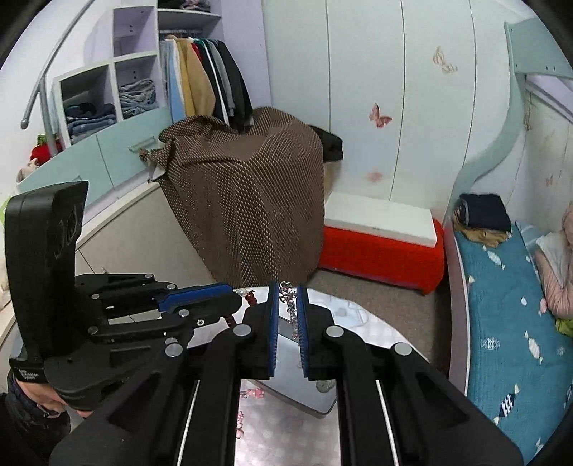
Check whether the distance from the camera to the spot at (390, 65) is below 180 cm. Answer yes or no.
yes
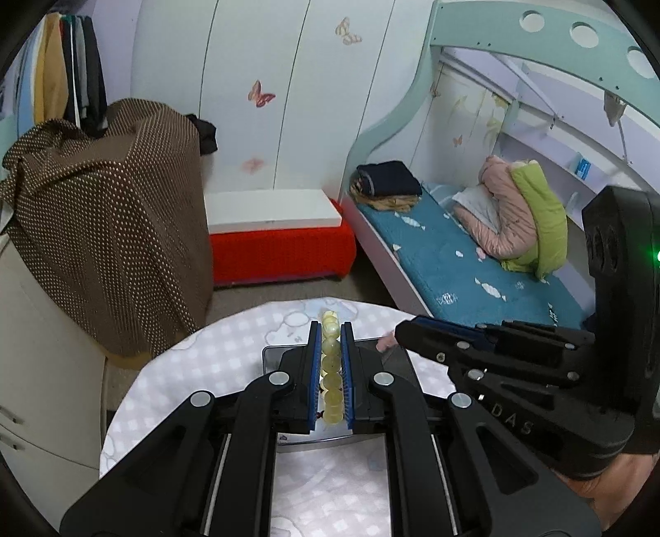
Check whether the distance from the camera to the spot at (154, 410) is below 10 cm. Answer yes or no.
no
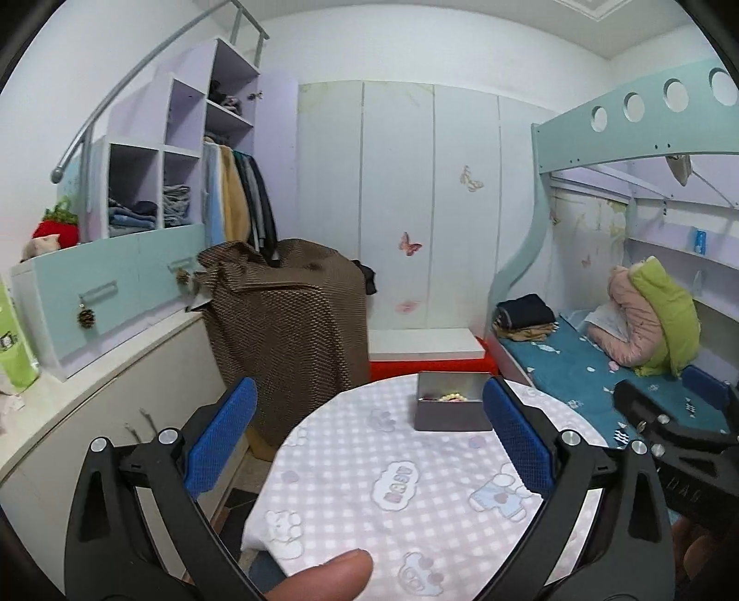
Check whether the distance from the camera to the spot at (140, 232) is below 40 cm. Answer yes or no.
no
